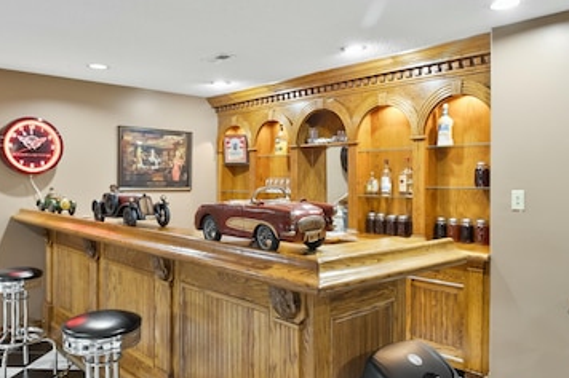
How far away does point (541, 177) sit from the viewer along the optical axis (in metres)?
2.91

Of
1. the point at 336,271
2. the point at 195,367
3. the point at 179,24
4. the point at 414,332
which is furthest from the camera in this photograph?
the point at 414,332

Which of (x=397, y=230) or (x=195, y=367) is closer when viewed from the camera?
(x=195, y=367)

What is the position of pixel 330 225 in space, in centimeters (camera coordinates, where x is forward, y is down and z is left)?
(237, 18, -22)

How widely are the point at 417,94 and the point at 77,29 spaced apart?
2.51 meters

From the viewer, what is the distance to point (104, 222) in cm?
322

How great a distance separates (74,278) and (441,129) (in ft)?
10.5

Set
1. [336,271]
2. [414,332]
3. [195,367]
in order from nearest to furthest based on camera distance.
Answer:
[336,271], [195,367], [414,332]

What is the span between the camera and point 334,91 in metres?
4.46

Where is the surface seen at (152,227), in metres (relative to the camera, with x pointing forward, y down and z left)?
(2.88, 0.23, 0.80)

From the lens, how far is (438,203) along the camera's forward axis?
394 cm

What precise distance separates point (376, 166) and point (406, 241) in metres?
2.17

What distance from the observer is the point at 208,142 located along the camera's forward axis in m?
5.72

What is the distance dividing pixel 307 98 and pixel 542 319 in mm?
2808

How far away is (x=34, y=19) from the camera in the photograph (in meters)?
2.91

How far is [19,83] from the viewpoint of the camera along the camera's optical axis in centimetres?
434

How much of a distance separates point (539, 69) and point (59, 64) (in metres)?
3.64

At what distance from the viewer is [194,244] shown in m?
2.35

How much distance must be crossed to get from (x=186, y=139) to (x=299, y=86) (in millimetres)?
1541

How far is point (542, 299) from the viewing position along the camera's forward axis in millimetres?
2885

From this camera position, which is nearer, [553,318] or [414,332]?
[553,318]

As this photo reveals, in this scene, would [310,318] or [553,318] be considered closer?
[310,318]

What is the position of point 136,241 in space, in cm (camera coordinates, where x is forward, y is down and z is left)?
(269, 30, 84)
